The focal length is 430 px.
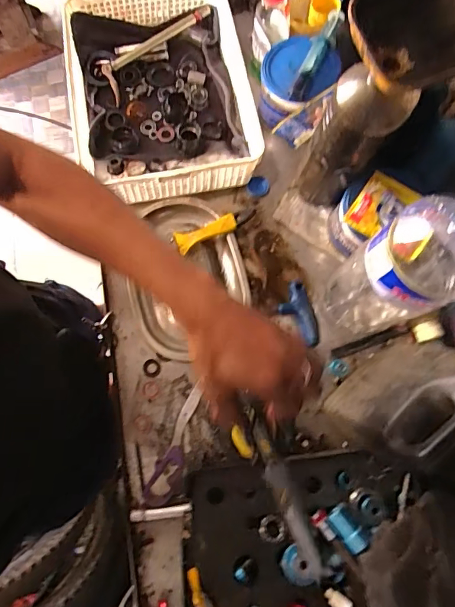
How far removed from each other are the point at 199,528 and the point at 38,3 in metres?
2.08

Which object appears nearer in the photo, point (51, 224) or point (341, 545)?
point (51, 224)

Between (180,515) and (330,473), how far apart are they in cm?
18.2

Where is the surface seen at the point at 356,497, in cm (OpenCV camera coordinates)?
(13.7, 20.7, 51.9)

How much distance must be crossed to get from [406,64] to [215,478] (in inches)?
17.95

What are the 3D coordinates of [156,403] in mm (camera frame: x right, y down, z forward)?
(-95, 125, 569)

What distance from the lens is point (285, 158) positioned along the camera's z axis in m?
0.65

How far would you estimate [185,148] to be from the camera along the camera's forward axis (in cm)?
62.4

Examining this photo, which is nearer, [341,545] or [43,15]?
[341,545]

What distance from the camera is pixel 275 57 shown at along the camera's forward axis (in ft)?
1.92

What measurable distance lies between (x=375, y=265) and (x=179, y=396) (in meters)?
0.29

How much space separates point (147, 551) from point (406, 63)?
583 millimetres

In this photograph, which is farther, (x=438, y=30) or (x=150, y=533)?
(x=150, y=533)

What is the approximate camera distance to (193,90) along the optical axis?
63.9 centimetres

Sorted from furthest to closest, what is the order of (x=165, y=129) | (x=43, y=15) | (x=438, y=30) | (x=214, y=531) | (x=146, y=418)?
(x=43, y=15)
(x=165, y=129)
(x=146, y=418)
(x=214, y=531)
(x=438, y=30)

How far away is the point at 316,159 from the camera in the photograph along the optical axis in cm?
53.3

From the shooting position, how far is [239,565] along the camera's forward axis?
0.49 metres

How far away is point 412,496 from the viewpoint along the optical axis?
0.52 m

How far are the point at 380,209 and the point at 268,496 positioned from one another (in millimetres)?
355

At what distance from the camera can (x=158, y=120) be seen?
630 millimetres

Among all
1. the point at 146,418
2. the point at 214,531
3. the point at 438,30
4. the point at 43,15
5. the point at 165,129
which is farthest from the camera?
the point at 43,15

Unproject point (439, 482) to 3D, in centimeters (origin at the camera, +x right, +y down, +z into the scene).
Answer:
(20.7, 17.4, 48.2)

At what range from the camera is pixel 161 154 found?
618 mm
